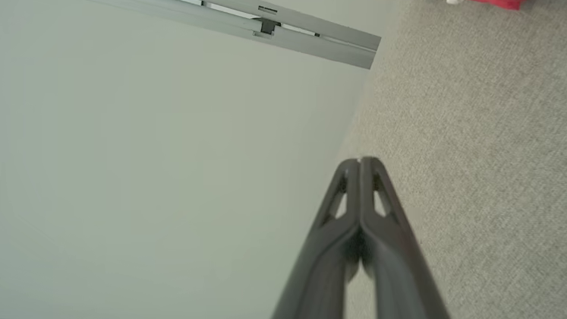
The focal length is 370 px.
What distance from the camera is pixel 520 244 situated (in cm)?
15.6

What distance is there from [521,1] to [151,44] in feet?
1.974

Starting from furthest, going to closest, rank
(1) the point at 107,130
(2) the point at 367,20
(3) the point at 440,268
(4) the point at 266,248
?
(4) the point at 266,248 → (1) the point at 107,130 → (2) the point at 367,20 → (3) the point at 440,268

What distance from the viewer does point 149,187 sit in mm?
824

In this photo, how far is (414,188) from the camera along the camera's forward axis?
24.8 centimetres

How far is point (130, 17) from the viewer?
630mm

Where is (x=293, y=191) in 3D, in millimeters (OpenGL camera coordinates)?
(23, -69, -836)

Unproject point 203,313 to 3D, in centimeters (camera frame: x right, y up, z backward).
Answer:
(-21.1, -41.4, -107.4)

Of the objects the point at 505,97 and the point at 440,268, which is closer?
the point at 505,97

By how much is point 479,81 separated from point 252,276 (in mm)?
891

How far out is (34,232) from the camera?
887 mm

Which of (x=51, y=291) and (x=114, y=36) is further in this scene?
(x=51, y=291)

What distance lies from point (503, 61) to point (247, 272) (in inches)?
35.30

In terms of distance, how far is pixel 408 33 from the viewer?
295mm

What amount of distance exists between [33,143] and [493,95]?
816 mm

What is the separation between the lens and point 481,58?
19.4 centimetres

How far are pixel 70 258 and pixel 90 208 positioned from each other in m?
0.166

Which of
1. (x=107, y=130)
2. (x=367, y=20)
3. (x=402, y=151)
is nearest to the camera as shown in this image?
(x=402, y=151)

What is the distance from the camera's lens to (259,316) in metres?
1.095

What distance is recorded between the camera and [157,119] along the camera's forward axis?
734 mm

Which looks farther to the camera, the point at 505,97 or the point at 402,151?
the point at 402,151

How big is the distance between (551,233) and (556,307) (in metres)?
0.029

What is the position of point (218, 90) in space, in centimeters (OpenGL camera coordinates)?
(-11.7, 12.5, -70.0)
